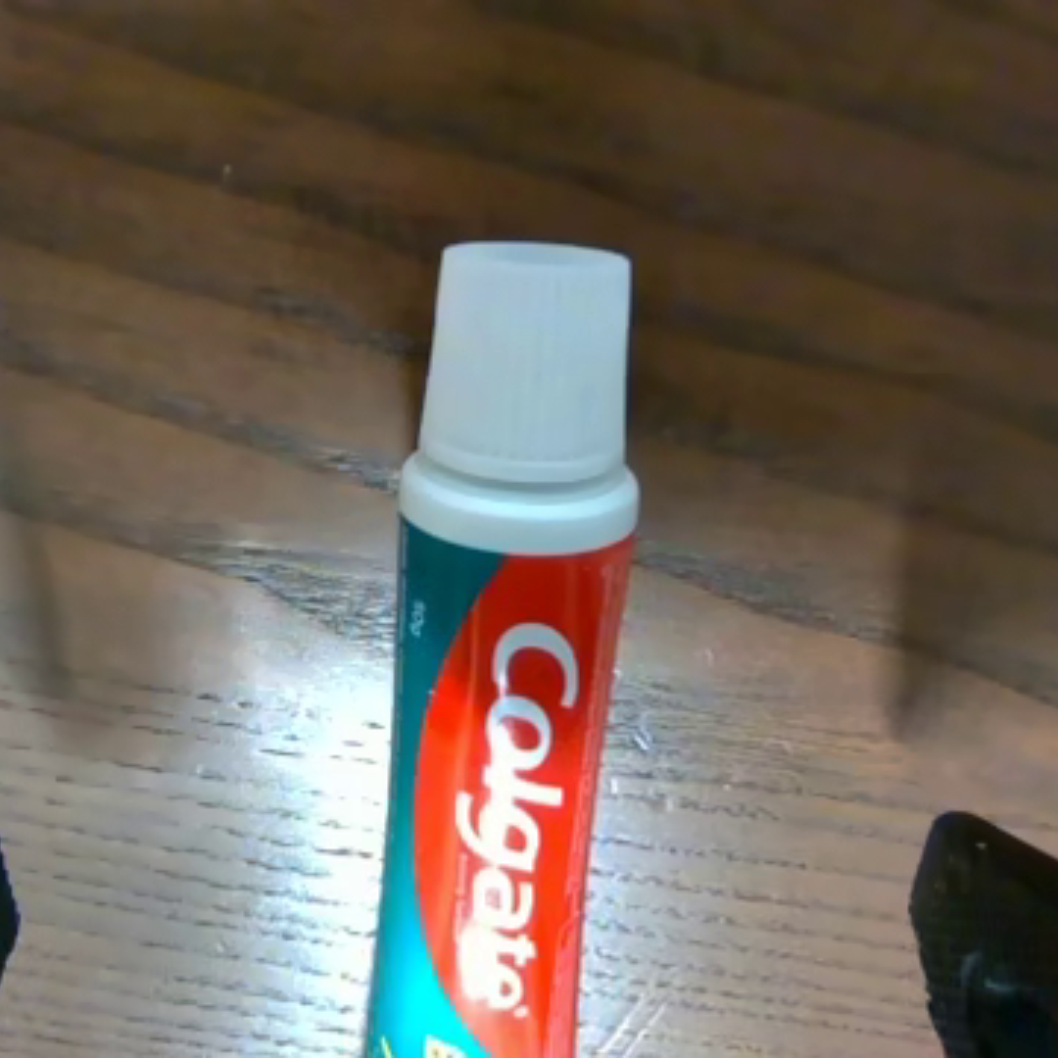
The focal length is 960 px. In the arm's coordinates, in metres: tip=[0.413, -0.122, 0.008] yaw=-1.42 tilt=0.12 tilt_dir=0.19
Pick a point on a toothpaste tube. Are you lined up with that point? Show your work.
Toothpaste tube: pixel (521, 498)
Going straight down, the gripper lands at: (429, 868)
Offset right in the image ≈ 0.007 m
Offset up in the image ≈ 0.039 m
Image right, in the arm's axes = (cos(yaw), sin(yaw)) = (cos(-1.42), sin(-1.42)) = (0.150, -0.989)
Image up, in the arm's axes = (-sin(yaw), cos(yaw)) = (0.989, 0.150)
Move = offset right × image right + offset up × image up = 0.007 × (0.150, -0.989) + 0.039 × (0.989, 0.150) = (0.040, -0.001) m
New position = tip + move = (0.413, -0.122) + (0.040, -0.001) = (0.453, -0.123) m
Length of the move = √(0.040² + (-0.001)²) = 0.040 m
Lined up (within 0.02 m)? 0.040 ≥ 0.02, so no
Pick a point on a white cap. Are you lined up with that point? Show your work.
White cap: pixel (527, 392)
Going straight down, the gripper lands at: (429, 868)
Offset right in the image ≈ 0.008 m
Offset up in the image ≈ 0.048 m
Image right, in the arm's axes = (cos(yaw), sin(yaw)) = (cos(-1.42), sin(-1.42)) = (0.150, -0.989)
Image up, in the arm's axes = (-sin(yaw), cos(yaw)) = (0.989, 0.150)
Move = offset right × image right + offset up × image up = 0.008 × (0.150, -0.989) + 0.048 × (0.989, 0.150) = (0.049, -0.001) m
New position = tip + move = (0.413, -0.122) + (0.049, -0.001) = (0.462, -0.123) m
Length of the move = √(0.049² + (-0.001)²) = 0.049 m
Lined up (within 0.02 m)? 0.049 ≥ 0.02, so no
